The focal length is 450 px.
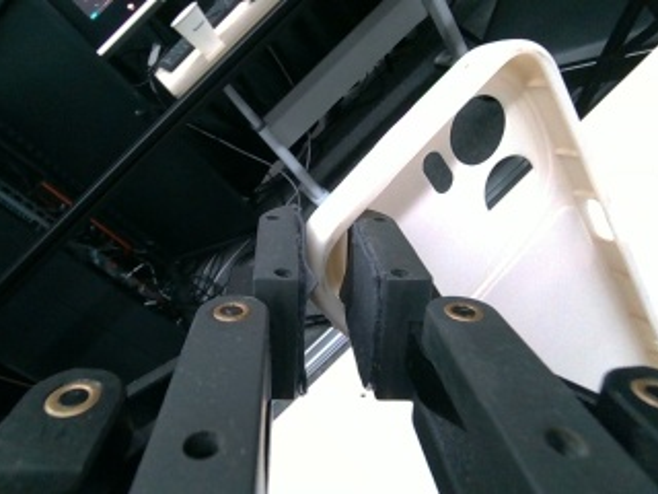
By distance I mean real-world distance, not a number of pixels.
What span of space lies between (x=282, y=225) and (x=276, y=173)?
1.821m

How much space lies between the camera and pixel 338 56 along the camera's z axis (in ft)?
5.069

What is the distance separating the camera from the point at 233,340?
0.220 ft

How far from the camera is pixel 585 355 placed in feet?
0.634

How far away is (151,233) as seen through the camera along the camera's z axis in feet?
5.502

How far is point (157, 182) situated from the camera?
1.501 meters

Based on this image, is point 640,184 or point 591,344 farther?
point 640,184

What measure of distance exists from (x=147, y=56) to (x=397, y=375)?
1.549 m

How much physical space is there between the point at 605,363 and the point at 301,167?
1420 millimetres

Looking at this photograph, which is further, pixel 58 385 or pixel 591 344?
pixel 591 344

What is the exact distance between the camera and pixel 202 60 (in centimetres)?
103.6

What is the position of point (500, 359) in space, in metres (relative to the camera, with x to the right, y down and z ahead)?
(0.024, 0.016, 0.064)

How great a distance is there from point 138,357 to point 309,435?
43.87 inches

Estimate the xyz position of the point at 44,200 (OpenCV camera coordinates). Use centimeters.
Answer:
(-100.5, -16.4, 148.8)

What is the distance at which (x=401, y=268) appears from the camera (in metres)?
0.085

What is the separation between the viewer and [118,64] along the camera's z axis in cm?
124.2

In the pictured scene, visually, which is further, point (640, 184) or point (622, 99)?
point (622, 99)

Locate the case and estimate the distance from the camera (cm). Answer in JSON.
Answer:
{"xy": [517, 217], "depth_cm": 16.7}
